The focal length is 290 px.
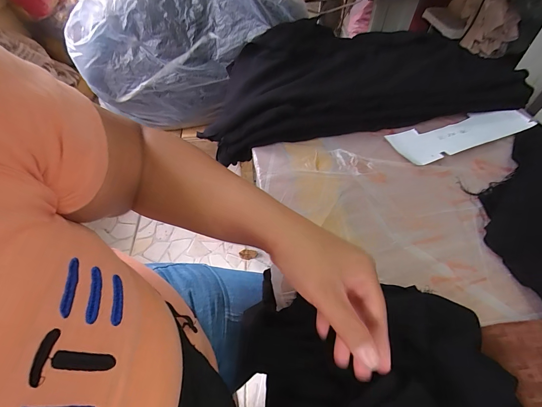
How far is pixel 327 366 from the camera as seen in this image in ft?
0.874

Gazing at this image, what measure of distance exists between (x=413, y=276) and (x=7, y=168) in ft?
1.223

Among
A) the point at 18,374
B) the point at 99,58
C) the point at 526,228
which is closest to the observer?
the point at 18,374

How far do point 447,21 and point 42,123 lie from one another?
1425 millimetres

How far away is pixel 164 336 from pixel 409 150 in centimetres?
42.6

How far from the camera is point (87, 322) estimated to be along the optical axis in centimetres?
15.9

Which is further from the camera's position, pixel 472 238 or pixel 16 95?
pixel 472 238

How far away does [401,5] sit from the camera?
794mm

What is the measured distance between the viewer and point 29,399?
12.8 centimetres

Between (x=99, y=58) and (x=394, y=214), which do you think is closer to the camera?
(x=394, y=214)

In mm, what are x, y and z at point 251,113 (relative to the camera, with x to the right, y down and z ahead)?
(-32, -150, 483)

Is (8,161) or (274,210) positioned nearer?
(8,161)

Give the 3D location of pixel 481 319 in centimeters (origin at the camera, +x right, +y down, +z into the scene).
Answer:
(22.7, 12.5, 31.9)

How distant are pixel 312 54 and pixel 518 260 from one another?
0.466 m

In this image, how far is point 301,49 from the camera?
0.575 m

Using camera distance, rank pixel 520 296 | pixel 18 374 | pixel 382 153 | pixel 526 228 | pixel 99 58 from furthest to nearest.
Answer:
1. pixel 99 58
2. pixel 382 153
3. pixel 526 228
4. pixel 520 296
5. pixel 18 374

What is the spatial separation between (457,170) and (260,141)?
0.307 meters

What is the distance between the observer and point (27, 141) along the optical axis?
14.7cm

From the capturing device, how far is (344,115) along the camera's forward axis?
1.590 feet

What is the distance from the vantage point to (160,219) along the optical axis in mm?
314

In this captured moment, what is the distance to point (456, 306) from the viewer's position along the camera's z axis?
30.7 centimetres

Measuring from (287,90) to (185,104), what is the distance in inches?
13.40

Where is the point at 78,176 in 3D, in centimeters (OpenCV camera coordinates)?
(-12.1, -1.7, 18.2)
